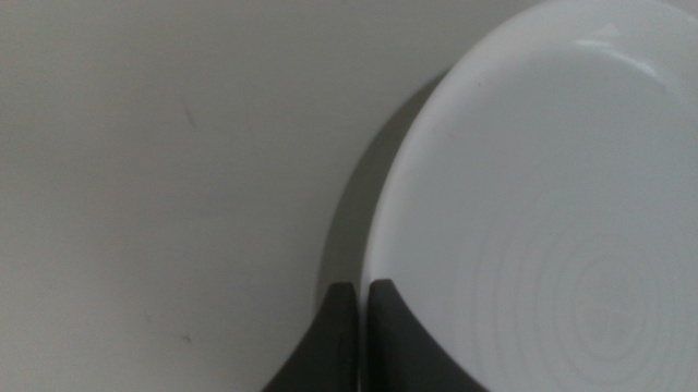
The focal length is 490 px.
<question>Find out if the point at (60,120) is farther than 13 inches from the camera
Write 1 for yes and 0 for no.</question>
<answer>0</answer>
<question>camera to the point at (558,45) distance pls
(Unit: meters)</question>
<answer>0.156 meters</answer>
